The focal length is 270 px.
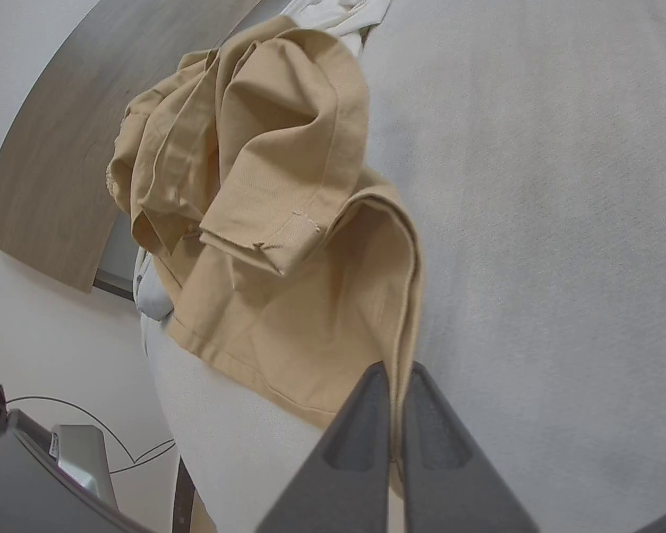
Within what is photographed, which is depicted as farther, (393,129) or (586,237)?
(393,129)

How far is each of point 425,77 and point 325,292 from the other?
14.6 cm

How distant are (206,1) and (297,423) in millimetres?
1047

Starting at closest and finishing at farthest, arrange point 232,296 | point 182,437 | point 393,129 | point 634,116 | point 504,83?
point 634,116 < point 504,83 < point 393,129 < point 232,296 < point 182,437

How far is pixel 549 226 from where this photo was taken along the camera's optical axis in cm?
7.9

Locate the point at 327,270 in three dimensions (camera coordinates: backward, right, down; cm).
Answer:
(-12.6, -0.2, 0.2)

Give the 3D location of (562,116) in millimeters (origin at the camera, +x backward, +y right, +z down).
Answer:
(-78, 95, -61)

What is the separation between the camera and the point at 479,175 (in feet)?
0.340

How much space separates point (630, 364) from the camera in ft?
0.166

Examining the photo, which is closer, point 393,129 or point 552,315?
point 552,315

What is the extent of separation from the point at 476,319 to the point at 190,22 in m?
1.003

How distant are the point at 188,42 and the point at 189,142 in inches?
30.69

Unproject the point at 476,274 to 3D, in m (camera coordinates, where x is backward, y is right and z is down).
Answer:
(-0.095, 0.053, 0.004)

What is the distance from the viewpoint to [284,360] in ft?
0.451

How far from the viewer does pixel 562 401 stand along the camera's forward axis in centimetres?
6.3

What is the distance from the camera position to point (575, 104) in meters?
0.074

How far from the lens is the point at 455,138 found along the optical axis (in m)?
0.117

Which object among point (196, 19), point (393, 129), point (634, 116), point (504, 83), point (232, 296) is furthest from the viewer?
point (196, 19)

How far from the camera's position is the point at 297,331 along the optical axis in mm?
137

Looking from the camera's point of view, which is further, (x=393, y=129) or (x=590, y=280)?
(x=393, y=129)

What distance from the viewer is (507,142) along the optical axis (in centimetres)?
9.6

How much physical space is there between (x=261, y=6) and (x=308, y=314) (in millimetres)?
1097

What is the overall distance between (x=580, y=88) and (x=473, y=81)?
0.196ft
